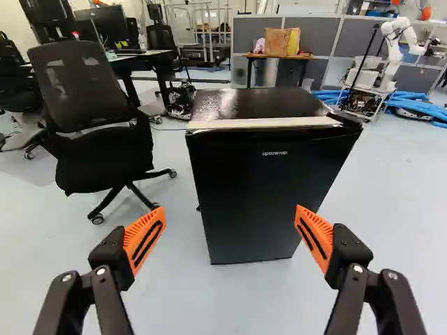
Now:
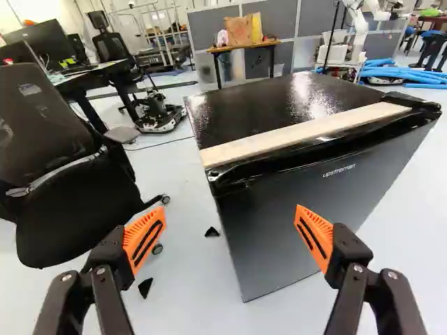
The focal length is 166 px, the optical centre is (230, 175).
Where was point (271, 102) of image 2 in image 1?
[253, 103]
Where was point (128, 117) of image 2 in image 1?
[161, 101]
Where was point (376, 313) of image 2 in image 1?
on the gripper
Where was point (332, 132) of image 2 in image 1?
[277, 127]
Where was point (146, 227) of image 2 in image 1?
on the gripper
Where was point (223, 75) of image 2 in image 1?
[254, 79]
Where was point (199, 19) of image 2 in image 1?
[242, 25]
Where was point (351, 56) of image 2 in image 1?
[380, 84]
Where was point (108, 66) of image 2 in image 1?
[154, 54]
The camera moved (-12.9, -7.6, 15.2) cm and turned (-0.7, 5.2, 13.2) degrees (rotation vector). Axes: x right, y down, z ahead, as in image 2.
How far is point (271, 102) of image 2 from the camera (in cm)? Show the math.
Match in image 1: (253, 103)
Lens distortion: small
Without the rotation = (253, 103) rotated by (0.7, -5.2, -13.2) degrees = (221, 99)
Parallax in x = 221 - 271 = -50 px
Pixels from centre = 221 - 230 = -9 px
Depth = (focal length · move right - pixels from centre · move ahead) / parallax = (166 · (-12.9) - (-9) · 15.2) / (-50) = (-2141.4 - (-136.8)) / (-50) = -2004.6 / (-50) = 40.1 cm
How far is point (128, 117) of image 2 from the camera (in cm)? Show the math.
Match in image 1: (161, 101)
Lens distortion: small
Without the rotation = (161, 101) rotated by (0.7, -5.2, -13.2) degrees = (126, 115)
Parallax in x = 126 - 128 = -2 px, too small to triangulate
Depth by eye ≈ 265.5 cm
